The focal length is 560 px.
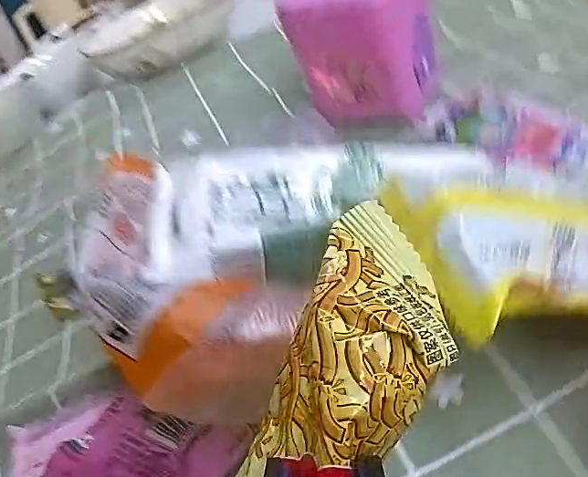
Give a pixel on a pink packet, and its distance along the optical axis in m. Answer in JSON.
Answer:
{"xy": [137, 471], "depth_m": 0.184}

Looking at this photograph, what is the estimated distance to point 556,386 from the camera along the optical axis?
0.606ft

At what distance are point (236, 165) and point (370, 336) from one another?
0.437 feet

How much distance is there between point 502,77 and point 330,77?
4.69 inches

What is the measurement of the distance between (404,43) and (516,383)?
0.680 ft

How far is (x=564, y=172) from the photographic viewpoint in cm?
25.4

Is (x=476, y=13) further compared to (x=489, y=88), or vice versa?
(x=476, y=13)

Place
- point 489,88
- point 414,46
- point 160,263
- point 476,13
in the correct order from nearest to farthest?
1. point 160,263
2. point 414,46
3. point 489,88
4. point 476,13

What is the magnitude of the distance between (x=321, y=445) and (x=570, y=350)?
128 millimetres

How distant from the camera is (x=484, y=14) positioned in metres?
0.450

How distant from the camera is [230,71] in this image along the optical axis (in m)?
0.508

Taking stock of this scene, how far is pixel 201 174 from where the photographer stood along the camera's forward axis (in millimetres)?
234

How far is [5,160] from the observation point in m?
0.541

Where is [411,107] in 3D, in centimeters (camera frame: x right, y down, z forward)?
(7.1, -8.3, 34.0)

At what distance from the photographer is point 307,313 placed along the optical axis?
5.05 inches

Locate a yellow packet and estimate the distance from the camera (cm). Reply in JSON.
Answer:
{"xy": [539, 262], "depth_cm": 17.6}

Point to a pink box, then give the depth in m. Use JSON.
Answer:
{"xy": [361, 34], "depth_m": 0.308}

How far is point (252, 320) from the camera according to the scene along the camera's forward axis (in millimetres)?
175

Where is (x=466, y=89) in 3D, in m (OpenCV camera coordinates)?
(0.113, -0.103, 0.358)

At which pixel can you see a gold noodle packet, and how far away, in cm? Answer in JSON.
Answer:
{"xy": [365, 353], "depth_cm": 11.8}

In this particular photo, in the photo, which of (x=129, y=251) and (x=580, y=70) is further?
(x=580, y=70)
